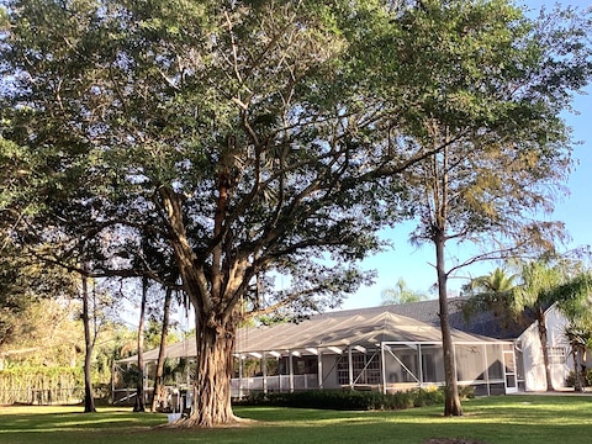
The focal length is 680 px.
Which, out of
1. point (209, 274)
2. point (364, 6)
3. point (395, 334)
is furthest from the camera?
point (395, 334)

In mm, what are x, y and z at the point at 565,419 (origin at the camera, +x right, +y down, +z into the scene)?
(6924, 5086, 17077)

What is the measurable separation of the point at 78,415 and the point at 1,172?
60.6ft

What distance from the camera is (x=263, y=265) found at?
812 inches

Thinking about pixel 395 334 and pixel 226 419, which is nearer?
pixel 226 419

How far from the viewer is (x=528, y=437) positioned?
13.5m

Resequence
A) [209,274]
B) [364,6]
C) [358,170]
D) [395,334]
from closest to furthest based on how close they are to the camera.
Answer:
1. [364,6]
2. [358,170]
3. [209,274]
4. [395,334]

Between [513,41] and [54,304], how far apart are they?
30.4 meters

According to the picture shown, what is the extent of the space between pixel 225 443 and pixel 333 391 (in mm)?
13651

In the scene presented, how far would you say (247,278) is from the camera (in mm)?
19381

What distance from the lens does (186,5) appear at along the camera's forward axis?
12.2 m

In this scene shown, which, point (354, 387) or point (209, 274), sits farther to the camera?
point (354, 387)

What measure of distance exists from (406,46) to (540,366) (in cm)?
2591

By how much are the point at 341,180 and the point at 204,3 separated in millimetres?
6188

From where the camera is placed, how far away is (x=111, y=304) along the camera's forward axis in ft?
103

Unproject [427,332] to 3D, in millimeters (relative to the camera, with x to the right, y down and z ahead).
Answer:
(5870, 4932, 30008)

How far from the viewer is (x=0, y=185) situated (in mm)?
13659

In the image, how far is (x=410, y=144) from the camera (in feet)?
57.9

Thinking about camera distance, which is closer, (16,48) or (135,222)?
(16,48)

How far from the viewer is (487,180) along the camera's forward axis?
19194 millimetres

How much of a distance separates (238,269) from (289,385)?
14.2 meters

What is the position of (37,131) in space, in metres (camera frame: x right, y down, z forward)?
(-5.39, -1.89, 14.44)

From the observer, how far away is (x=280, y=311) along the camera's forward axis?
23.3m
